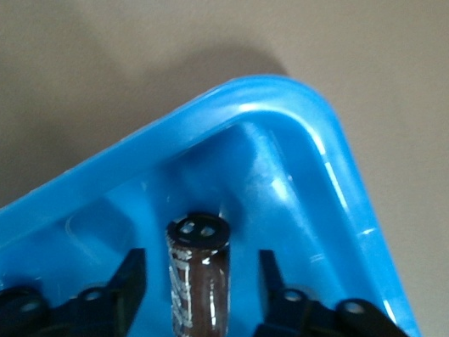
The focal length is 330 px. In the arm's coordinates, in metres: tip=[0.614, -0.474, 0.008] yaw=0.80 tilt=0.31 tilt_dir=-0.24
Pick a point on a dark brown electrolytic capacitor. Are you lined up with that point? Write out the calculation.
Dark brown electrolytic capacitor: at (197, 285)
Spot straight below the gripper: (201, 277)
Error right in the picture ≈ -0.003 m
Error up in the picture ≈ 0.008 m (as if seen from straight overhead; perspective puts the point's pixel below the landing spot)
Picture right, in the arm's axes = (cos(yaw), sin(yaw)) = (cos(0.80), sin(0.80)) = (0.697, 0.717)
Picture up, in the arm's axes = (-sin(yaw), cos(yaw)) = (-0.717, 0.697)
Move = error right · picture right + error up · picture up = -0.003 · (0.697, 0.717) + 0.008 · (-0.717, 0.697) = (-0.008, 0.003) m
Goal = tip + move = (0.614, -0.474) + (-0.008, 0.003) = (0.606, -0.471) m
Distance to move = √((-0.008)² + 0.003²) = 0.009 m
Lined up (within 0.02 m)? 0.009 < 0.02, so yes
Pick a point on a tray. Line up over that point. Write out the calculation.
Tray: at (228, 107)
Spot straight below the gripper: (201, 277)
Error right in the picture ≈ 0.011 m
Error up in the picture ≈ 0.090 m
Picture right, in the arm's axes = (cos(yaw), sin(yaw)) = (cos(0.80), sin(0.80)) = (0.697, 0.717)
Picture up, in the arm's axes = (-sin(yaw), cos(yaw)) = (-0.717, 0.697)
Move = error right · picture right + error up · picture up = 0.011 · (0.697, 0.717) + 0.090 · (-0.717, 0.697) = (-0.057, 0.071) m
Goal = tip + move = (0.614, -0.474) + (-0.057, 0.071) = (0.557, -0.403) m
Distance to move = √((-0.057)² + 0.071²) = 0.091 m
Already lined up (within 0.02 m)? 0.091 ≥ 0.02, so no
